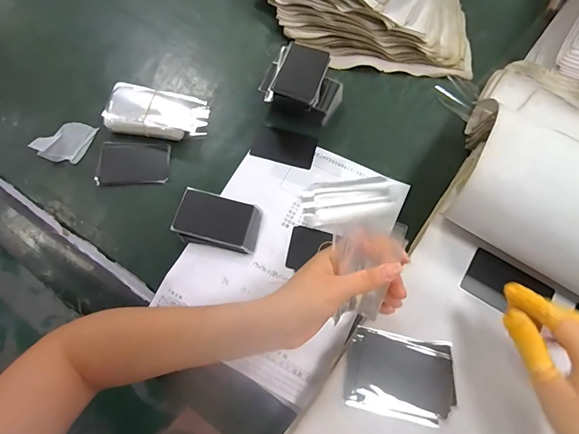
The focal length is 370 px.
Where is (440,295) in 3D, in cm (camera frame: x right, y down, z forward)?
(15.5, 8.1, 38.9)

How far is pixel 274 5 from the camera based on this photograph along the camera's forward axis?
1.891 feet

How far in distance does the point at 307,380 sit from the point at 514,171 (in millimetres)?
286

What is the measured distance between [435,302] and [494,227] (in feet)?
0.306

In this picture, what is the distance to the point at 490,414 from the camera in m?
0.343

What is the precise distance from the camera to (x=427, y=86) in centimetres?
56.4

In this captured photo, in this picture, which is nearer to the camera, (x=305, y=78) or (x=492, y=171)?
(x=492, y=171)

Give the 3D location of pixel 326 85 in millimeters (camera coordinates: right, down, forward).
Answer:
(51, -181, 510)

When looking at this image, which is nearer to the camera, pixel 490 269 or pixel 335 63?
pixel 490 269

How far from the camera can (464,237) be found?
0.414 metres

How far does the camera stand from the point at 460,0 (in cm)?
64.0

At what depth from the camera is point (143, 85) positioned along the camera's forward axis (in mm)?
502

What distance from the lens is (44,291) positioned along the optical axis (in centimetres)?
116.4

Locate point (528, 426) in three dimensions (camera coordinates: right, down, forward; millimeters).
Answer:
(214, 188, 342)

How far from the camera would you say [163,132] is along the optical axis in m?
0.474

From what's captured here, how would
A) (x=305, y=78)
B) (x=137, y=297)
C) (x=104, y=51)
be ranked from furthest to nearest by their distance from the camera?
(x=104, y=51), (x=305, y=78), (x=137, y=297)

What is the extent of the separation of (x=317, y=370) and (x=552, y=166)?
296mm

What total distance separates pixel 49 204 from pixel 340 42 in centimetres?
46.5

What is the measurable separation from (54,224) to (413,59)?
1.823 feet

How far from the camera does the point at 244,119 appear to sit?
0.509m

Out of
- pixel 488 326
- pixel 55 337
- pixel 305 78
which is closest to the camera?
pixel 55 337

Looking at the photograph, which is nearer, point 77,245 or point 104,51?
point 77,245

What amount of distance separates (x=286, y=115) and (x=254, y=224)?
6.90 inches
